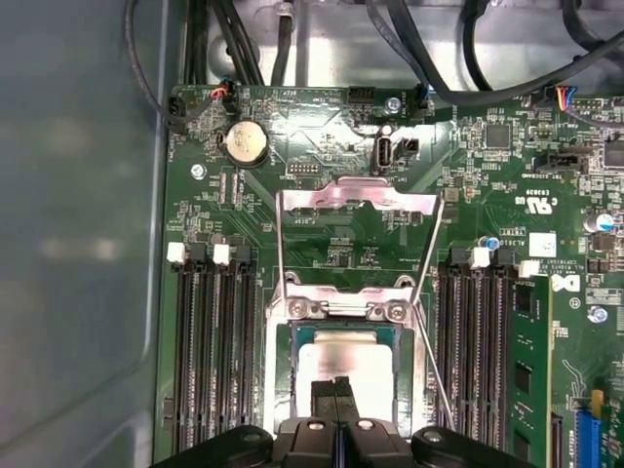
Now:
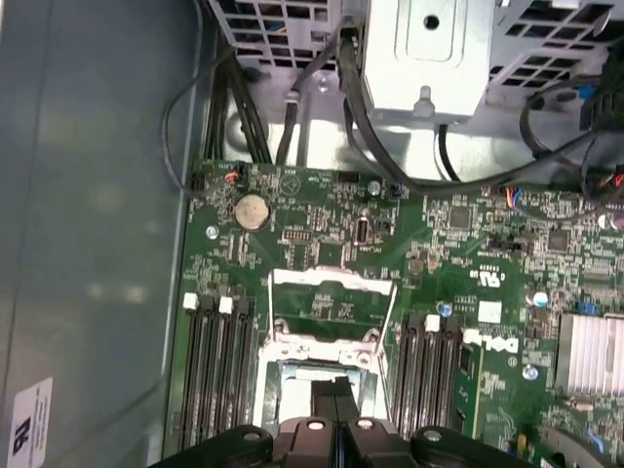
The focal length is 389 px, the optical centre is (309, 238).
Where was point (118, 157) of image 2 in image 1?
[62, 31]
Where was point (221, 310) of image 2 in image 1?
[216, 260]
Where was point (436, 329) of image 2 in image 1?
[485, 263]
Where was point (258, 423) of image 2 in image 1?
[271, 404]
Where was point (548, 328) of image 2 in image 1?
[614, 259]
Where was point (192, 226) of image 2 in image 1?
[174, 166]
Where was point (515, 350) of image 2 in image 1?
[576, 289]
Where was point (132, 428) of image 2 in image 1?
[108, 416]
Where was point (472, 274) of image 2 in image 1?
[518, 201]
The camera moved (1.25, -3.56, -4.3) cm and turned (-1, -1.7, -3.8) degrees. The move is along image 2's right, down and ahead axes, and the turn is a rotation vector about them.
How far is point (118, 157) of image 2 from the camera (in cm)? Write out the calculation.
In image 1: (62, 31)
Lens distortion: small
With the camera's turn undone = (62, 31) rotated by (1, 1.7, 3.8) degrees = (90, 10)
Shift in y = 10 - 157 = -147 px
Pixels from centre = 10 - 238 = -228 px
Depth = (focal length * move down - pixels from centre * move ahead) / shift = (389 * (-3.56) - (-228) * (-4.3)) / (-147) = (-1384.84 - 980.4) / (-147) = -2365.24 / (-147) = 16.1 cm
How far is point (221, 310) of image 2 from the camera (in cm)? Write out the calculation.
In image 1: (216, 260)
Lens distortion: small
With the camera's turn undone = (216, 260) rotated by (1, 1.7, 3.8) degrees = (227, 247)
Shift in y = 247 - 310 = -63 px
Pixels from centre = 247 - 238 = 9 px
Depth = (focal length * move down - pixels from centre * move ahead) / shift = (389 * (-3.56) - 9 * (-4.3)) / (-63) = (-1384.84 - (-38.7)) / (-63) = -1346.14 / (-63) = 21.4 cm
